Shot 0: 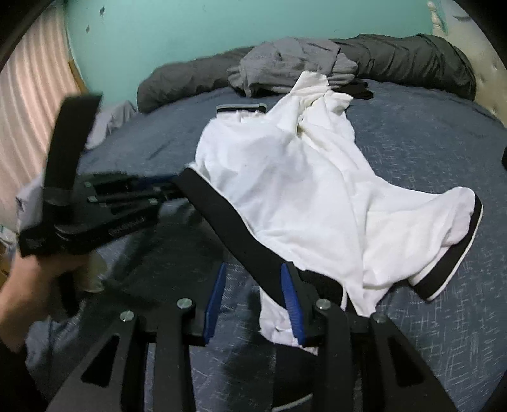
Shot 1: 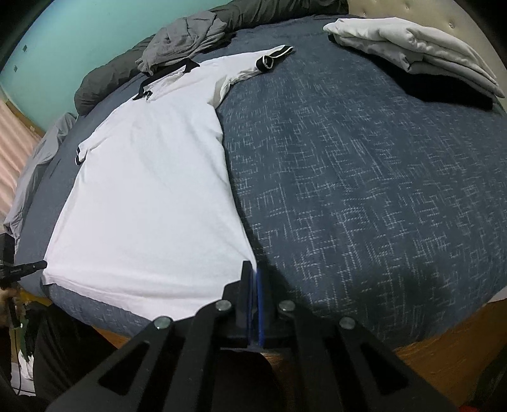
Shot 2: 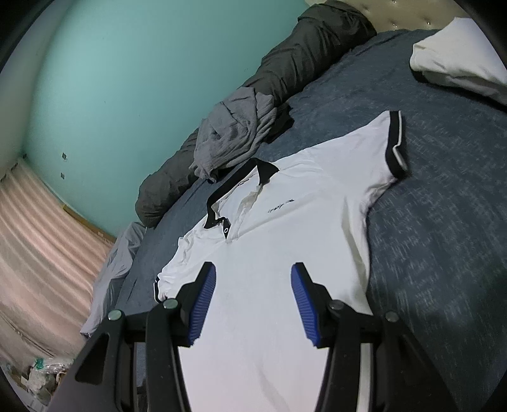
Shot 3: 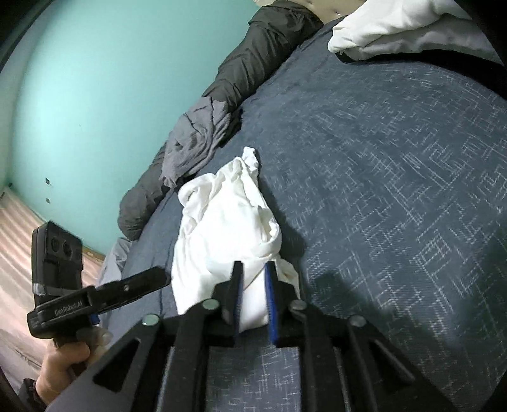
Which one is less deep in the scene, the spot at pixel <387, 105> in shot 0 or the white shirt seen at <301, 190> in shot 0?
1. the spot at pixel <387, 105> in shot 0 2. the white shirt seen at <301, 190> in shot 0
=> 2
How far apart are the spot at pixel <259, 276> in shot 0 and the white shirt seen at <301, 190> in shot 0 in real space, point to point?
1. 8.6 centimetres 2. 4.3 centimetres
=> 1
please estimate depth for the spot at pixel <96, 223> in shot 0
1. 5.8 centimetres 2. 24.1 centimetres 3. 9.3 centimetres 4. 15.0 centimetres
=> 3
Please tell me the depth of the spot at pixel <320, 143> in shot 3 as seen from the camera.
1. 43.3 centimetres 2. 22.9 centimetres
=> 2
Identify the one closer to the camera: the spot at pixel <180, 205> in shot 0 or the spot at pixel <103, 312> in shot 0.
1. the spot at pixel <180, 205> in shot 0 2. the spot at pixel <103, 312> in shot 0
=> 2
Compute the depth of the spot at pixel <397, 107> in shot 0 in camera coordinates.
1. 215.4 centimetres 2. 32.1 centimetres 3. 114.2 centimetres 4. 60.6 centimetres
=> 2
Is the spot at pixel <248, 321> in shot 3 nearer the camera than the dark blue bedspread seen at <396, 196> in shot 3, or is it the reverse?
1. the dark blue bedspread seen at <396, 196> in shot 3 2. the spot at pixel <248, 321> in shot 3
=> 1
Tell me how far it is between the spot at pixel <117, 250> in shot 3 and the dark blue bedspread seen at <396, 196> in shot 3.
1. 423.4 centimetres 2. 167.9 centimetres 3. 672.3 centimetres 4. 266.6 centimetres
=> 2
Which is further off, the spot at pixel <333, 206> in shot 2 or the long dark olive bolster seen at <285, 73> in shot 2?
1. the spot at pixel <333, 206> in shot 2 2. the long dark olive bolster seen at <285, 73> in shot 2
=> 2
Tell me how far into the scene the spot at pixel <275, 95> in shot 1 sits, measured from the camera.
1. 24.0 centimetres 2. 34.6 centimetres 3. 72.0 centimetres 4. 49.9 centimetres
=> 1
